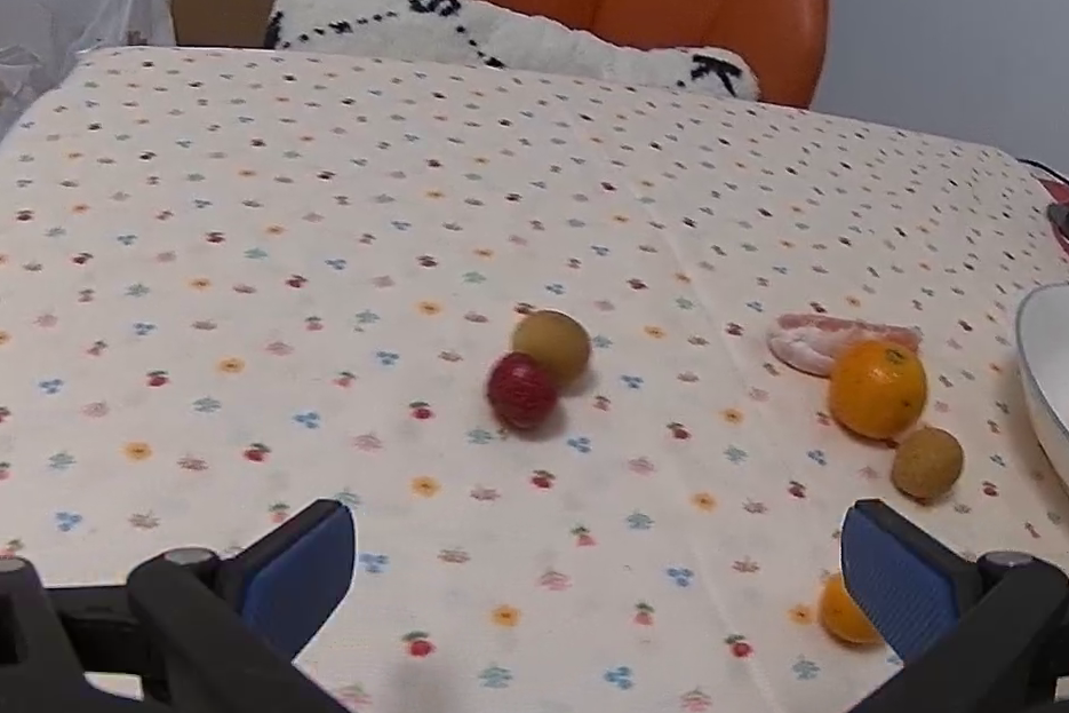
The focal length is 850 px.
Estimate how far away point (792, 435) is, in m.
0.310
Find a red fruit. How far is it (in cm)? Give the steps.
Location: (518, 389)
Endpoints: (496, 363), (543, 419)
Size in pixels = sqrt((543 - 496)^2 + (419 - 363)^2) = 73 px
Actual size ≈ 2.3 cm
Depth = focal length * actual size / size in pixels = 850 * 2.3 / 73 = 26.8 cm
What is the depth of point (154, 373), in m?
0.253
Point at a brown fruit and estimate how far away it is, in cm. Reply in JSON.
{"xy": [925, 466], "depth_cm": 28.7}
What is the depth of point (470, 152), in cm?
42.9
